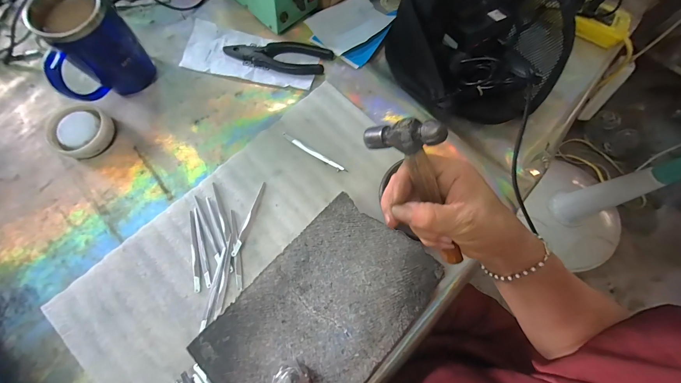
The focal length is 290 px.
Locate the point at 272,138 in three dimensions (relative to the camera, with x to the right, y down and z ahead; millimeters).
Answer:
(-97, -76, 412)

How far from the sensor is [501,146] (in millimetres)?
435

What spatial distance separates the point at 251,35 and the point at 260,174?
246mm

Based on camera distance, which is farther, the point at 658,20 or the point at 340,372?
the point at 658,20

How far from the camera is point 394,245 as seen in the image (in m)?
0.321

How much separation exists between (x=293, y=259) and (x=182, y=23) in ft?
1.458

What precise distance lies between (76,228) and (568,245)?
120.4cm

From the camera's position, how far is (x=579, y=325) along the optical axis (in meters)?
0.258

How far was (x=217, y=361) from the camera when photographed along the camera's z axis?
0.925 ft

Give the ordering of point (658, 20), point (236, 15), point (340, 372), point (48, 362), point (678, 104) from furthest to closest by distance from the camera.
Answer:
point (678, 104)
point (658, 20)
point (236, 15)
point (48, 362)
point (340, 372)

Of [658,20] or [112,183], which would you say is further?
[658,20]

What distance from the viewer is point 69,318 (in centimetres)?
34.0

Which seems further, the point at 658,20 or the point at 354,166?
the point at 658,20

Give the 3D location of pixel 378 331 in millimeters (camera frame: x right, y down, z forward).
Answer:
(39, 144, 295)

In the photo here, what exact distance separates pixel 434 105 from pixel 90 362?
1.788ft

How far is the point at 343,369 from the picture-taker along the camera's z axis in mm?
285

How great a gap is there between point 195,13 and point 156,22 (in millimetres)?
64

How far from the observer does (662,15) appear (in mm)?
766

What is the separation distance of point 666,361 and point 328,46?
19.53 inches

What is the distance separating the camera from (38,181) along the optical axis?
38.8 cm

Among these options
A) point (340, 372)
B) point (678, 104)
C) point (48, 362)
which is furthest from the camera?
point (678, 104)

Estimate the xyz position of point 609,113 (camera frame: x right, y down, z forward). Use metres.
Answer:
(0.936, -0.270, 0.997)

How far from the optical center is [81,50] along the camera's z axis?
0.355 m
